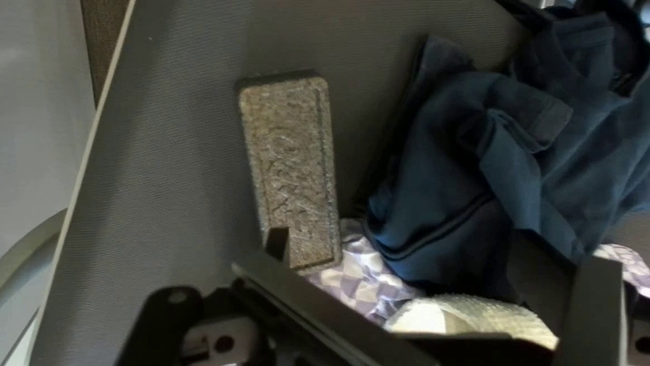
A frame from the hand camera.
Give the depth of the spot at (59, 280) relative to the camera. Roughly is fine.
It's 0.26 m away.
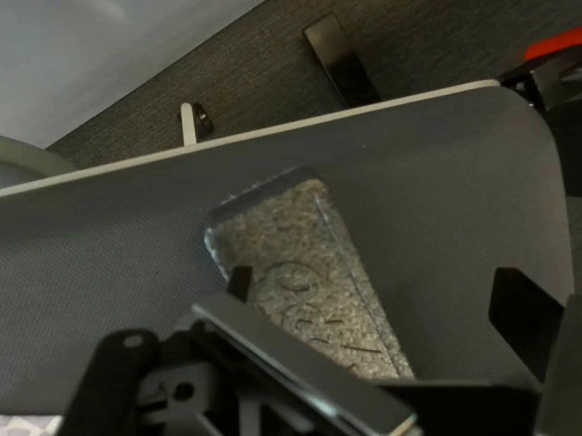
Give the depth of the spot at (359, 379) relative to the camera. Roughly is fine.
It's 0.08 m away.
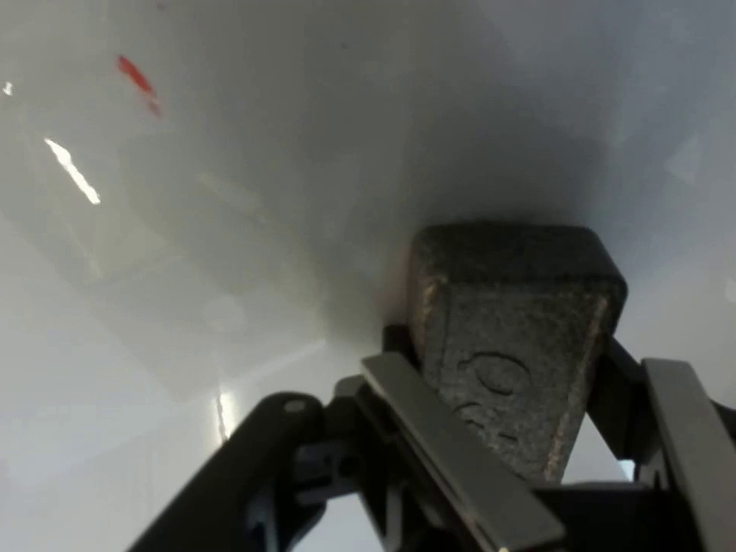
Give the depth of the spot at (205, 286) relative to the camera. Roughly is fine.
It's 0.15 m away.
